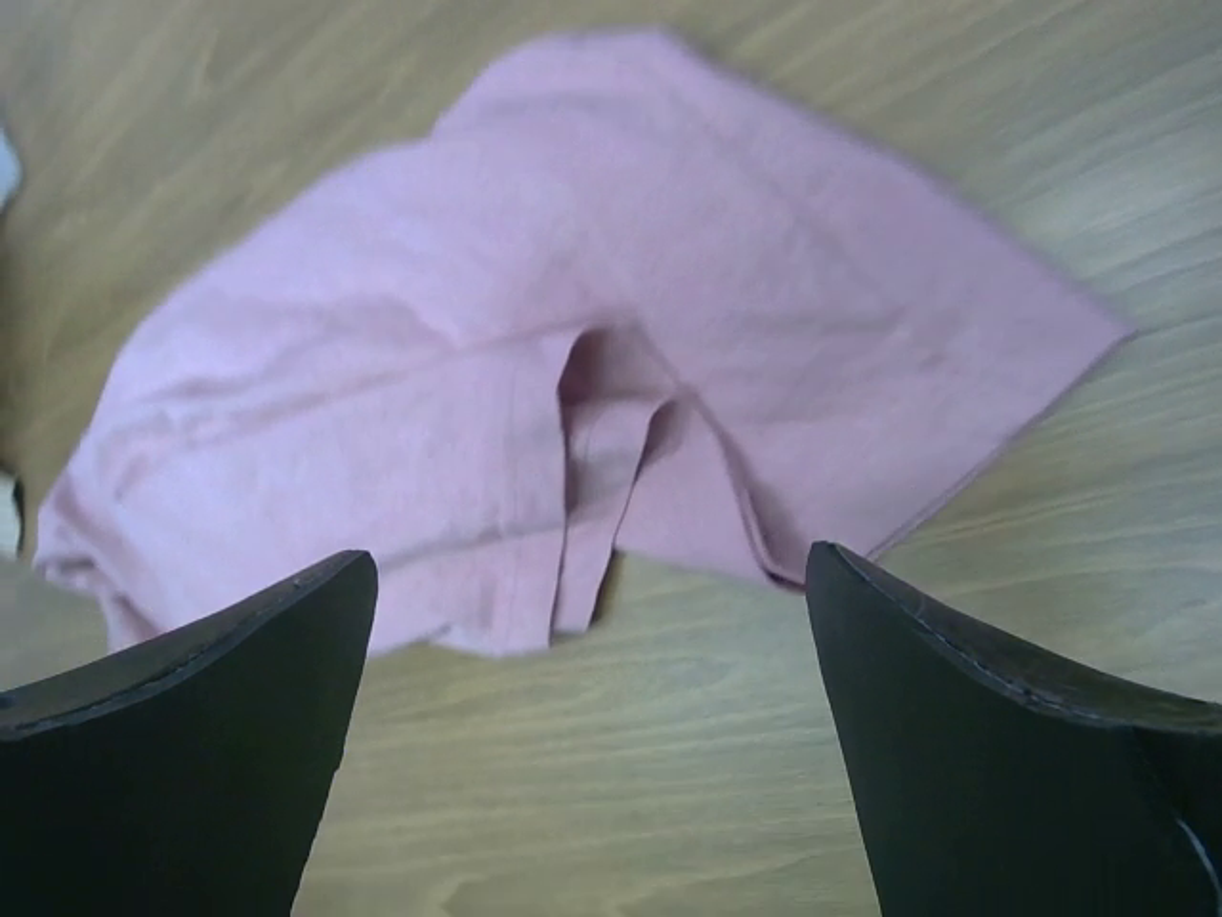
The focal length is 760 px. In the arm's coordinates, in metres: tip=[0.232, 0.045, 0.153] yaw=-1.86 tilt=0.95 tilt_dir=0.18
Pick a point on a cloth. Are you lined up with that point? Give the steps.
Cloth: at (646, 314)
Spot straight below the gripper: (803, 498)
Error right in the picture ≈ -0.059 m
Error up in the picture ≈ 0.066 m
Picture right, in the arm's axes = (cos(yaw), sin(yaw)) = (cos(-1.86), sin(-1.86)) = (-0.285, -0.958)
Picture up, in the arm's axes = (-sin(yaw), cos(yaw)) = (0.958, -0.285)
Move = error right × picture right + error up × picture up = -0.059 × (-0.285, -0.958) + 0.066 × (0.958, -0.285) = (0.080, 0.038) m
Goal = tip + move = (0.232, 0.045) + (0.080, 0.038) = (0.312, 0.083) m
Distance to move = √(0.080² + 0.038²) = 0.089 m
Lined up (within 0.02 m)? 0.089 ≥ 0.02, so no
